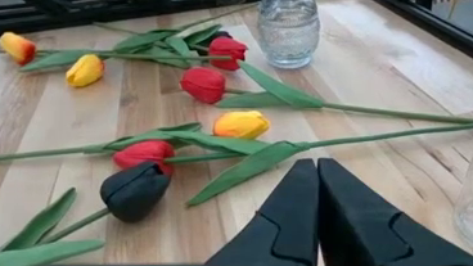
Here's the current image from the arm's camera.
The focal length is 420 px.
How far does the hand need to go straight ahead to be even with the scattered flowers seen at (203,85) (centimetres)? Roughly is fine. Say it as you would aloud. Thirty-one centimetres
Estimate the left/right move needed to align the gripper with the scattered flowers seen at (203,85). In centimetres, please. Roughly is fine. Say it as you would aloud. Left: nine centimetres
